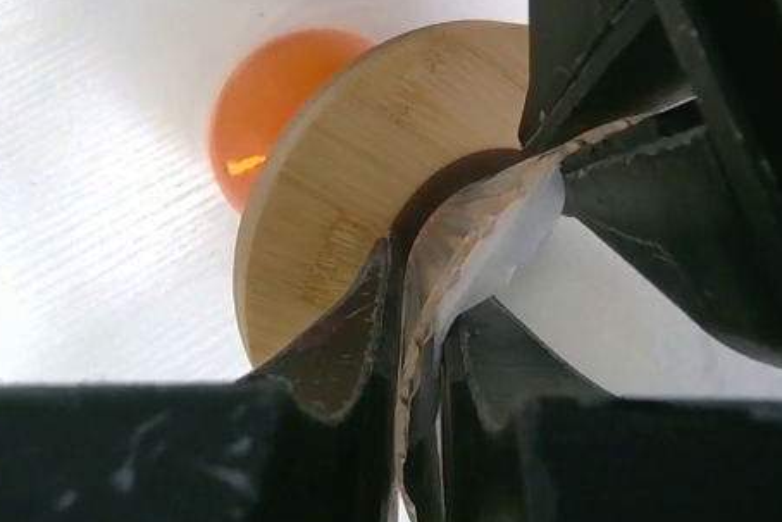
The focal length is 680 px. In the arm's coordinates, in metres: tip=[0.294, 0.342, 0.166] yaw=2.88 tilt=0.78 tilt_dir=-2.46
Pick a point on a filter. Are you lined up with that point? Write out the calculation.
Filter: pixel (486, 242)
Going straight down, the gripper lands at: (250, 128)
Gap right in the image ~ -0.002 m
Gap up in the image ~ 0.012 m, ignoring height (the point only appears below the landing spot because of the viewpoint)
Image right, in the arm's axes = (cos(yaw), sin(yaw)) = (cos(2.88), sin(2.88)) = (-0.966, 0.259)
Image up, in the arm's axes = (-sin(yaw), cos(yaw)) = (-0.259, -0.966)
Move = gap right * image right + gap up * image up = -0.002 * (-0.966, 0.259) + 0.012 * (-0.259, -0.966) = (-0.001, -0.012) m
New position = tip + move = (0.294, 0.342) + (-0.001, -0.012) = (0.293, 0.330) m
Length of the move = sqrt((-0.001)**2 + (-0.012)**2) = 0.012 m
Lined up (within 0.02 m)? 0.012 < 0.02, so yes
